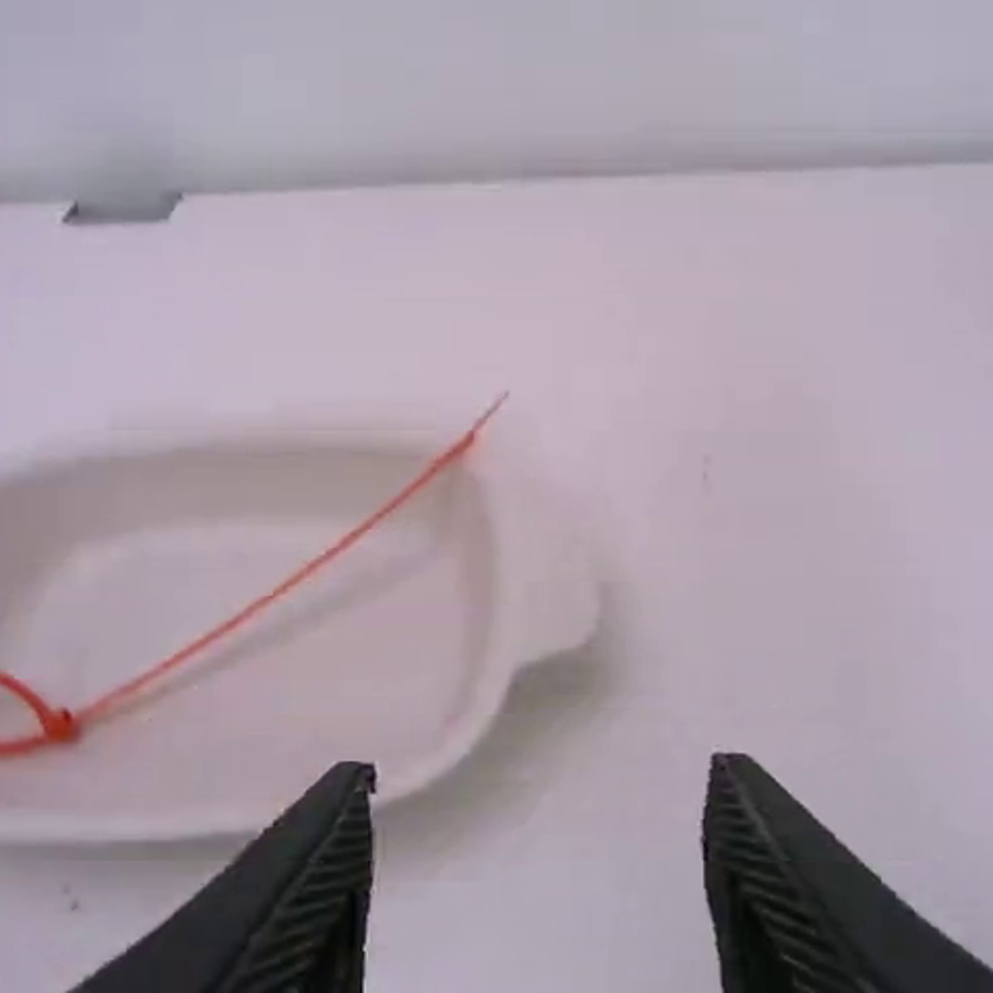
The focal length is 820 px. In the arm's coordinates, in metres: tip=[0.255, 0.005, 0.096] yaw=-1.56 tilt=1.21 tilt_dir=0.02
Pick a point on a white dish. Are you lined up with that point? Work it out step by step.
White dish: at (538, 623)
Where the gripper would land if it went straight down: below the image
Error right in the image ≈ -0.005 m
Error up in the image ≈ 0.100 m
Image right, in the arm's axes = (cos(yaw), sin(yaw)) = (cos(-1.56), sin(-1.56)) = (0.011, -1.000)
Image up, in the arm's axes = (-sin(yaw), cos(yaw)) = (1.000, 0.011)
Move = error right · image right + error up · image up = -0.005 · (0.011, -1.000) + 0.100 · (1.000, 0.011) = (0.100, 0.006) m
Target = tip + move = (0.255, 0.005) + (0.100, 0.006) = (0.355, 0.011) m
Length of the move = √(0.100² + 0.006²) = 0.100 m
Lined up (within 0.02 m)? 0.100 ≥ 0.02, so no
